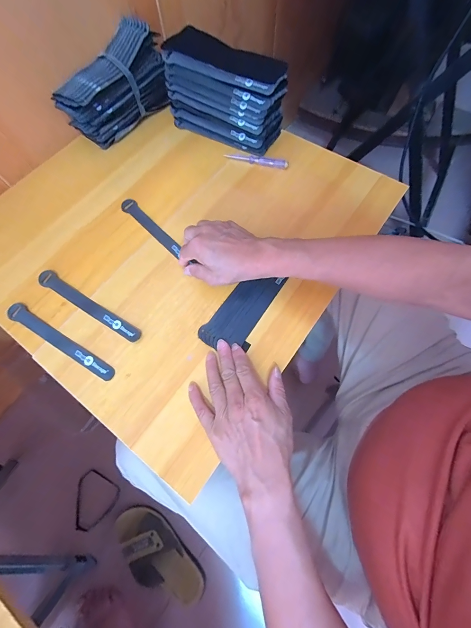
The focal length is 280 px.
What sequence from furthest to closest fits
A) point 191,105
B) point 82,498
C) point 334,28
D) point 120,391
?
point 334,28
point 82,498
point 191,105
point 120,391

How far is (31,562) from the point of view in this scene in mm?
596

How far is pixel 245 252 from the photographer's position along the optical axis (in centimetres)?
36.1

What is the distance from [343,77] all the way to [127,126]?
4.305 feet

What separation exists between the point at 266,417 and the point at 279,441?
0.029 meters

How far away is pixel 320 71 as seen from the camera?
1319mm

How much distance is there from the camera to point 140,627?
69.2 cm

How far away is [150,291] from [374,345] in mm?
372

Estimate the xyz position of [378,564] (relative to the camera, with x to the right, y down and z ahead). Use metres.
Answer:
(0.139, 0.244, 0.274)

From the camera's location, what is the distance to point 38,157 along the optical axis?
53.2cm

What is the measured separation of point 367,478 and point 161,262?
41.0 cm

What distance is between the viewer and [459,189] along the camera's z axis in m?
1.340

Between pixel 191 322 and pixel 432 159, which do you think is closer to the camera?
pixel 191 322

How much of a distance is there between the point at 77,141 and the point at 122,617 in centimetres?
108.0

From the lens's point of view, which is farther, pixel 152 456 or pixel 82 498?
pixel 82 498

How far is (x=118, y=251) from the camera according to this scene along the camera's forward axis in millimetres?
469

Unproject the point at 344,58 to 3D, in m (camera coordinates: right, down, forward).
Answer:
(0.478, -1.118, 1.229)

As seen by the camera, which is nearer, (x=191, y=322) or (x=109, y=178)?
(x=191, y=322)

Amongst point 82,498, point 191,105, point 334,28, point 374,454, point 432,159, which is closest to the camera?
point 374,454

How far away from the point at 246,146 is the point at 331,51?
3.738ft

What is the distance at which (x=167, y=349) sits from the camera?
39.7cm

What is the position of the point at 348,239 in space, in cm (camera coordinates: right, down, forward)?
(14.0, -9.1, 34.6)

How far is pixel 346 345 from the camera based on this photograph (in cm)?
50.6
